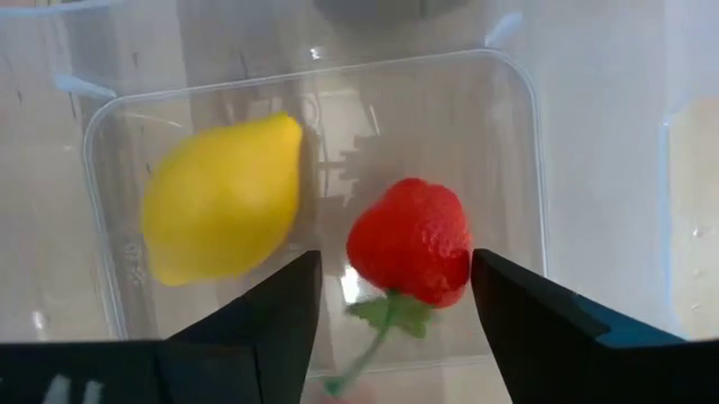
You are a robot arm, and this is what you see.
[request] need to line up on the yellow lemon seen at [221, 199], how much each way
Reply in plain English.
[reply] To center the yellow lemon seen at [221, 199] on the tool axis, the gripper moves 2.2 inches to the left and 0.7 inches up.
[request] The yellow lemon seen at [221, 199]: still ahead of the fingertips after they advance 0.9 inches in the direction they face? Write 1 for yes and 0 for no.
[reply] 0
